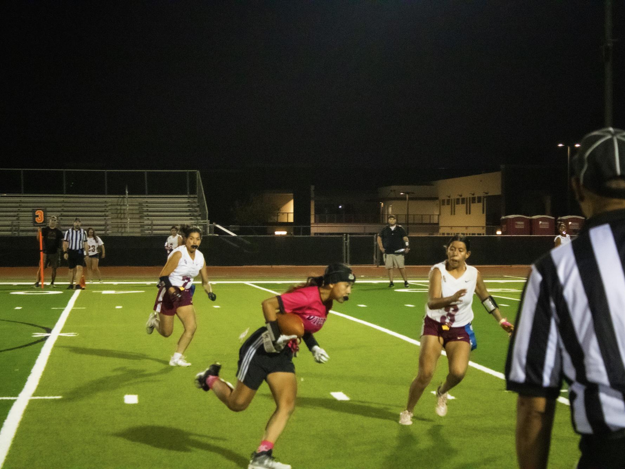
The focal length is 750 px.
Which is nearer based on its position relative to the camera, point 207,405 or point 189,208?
point 207,405

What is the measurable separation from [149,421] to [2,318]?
9023 millimetres

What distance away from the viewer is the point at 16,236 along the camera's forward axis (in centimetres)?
3234

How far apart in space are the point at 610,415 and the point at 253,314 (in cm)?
1377

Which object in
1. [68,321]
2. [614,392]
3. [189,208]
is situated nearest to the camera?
[614,392]

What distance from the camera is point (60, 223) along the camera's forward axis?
36181mm

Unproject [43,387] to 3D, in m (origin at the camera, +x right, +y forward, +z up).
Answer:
(-3.05, 8.48, -1.74)

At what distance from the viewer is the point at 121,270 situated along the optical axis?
3078cm

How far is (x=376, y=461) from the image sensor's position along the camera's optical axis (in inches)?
233

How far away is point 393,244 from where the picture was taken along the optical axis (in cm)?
2181

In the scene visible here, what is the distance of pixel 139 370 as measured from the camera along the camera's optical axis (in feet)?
31.8

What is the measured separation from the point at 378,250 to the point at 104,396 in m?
24.3

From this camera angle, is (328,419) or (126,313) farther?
(126,313)

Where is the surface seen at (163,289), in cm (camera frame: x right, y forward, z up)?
(-198, 996, -73)

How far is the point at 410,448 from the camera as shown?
6.29 meters

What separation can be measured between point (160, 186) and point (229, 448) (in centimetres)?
3387

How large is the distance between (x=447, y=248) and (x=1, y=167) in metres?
46.2

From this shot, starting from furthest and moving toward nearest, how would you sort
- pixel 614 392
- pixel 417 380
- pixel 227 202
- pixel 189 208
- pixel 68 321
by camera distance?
pixel 227 202 → pixel 189 208 → pixel 68 321 → pixel 417 380 → pixel 614 392

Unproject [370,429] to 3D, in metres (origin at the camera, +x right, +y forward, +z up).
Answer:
(0.53, 6.83, -1.79)

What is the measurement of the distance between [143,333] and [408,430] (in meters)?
7.21

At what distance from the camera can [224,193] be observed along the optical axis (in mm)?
58801

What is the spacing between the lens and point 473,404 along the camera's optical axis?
7777mm
